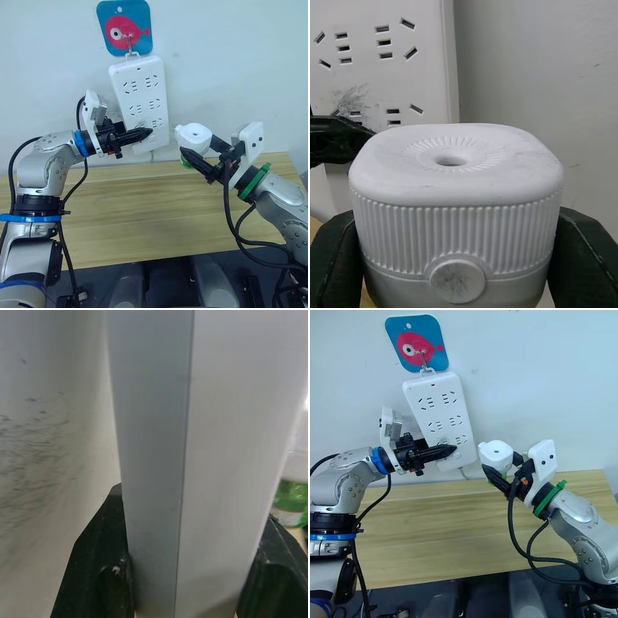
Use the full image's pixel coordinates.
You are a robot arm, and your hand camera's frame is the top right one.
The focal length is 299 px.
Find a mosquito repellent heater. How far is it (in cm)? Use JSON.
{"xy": [454, 230], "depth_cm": 6.6}
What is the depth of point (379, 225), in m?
0.07
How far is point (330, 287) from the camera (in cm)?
6.3
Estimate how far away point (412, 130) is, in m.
0.11
